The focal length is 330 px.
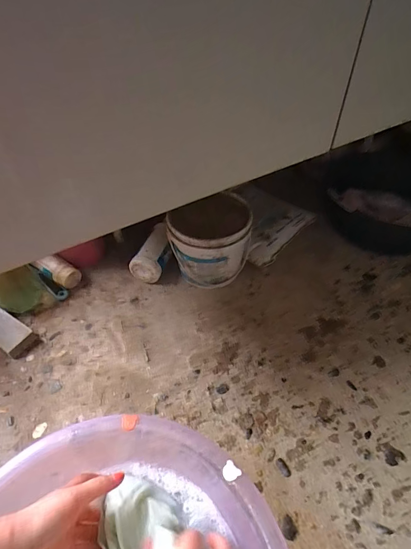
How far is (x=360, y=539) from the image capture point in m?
0.413

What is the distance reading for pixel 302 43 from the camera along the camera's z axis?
253mm

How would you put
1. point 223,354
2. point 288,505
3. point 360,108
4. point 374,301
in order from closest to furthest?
point 360,108 → point 288,505 → point 223,354 → point 374,301

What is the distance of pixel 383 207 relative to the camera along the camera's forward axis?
804 millimetres

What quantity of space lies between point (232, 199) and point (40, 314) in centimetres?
44.6

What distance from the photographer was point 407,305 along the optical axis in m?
0.663

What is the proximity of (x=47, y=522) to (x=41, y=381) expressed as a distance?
0.301m

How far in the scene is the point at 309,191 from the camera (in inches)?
34.30

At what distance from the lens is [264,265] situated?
710mm

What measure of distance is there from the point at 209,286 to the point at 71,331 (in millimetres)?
287

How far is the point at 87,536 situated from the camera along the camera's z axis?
368 millimetres

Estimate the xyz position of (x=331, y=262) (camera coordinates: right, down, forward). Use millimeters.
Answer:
(285, -28, 743)

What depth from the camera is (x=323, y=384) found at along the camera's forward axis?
0.556m

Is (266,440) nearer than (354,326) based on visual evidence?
Yes

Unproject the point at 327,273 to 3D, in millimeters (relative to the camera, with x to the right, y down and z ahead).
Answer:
(269, -2, 723)

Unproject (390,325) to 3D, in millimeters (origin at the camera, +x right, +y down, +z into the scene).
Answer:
(355, 97, 631)

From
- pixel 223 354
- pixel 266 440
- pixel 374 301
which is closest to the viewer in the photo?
pixel 266 440

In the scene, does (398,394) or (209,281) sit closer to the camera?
(398,394)

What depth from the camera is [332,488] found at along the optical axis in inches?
17.86

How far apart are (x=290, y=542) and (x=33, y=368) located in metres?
0.474

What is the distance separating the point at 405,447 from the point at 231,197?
1.648 feet

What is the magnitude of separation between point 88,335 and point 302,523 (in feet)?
1.490
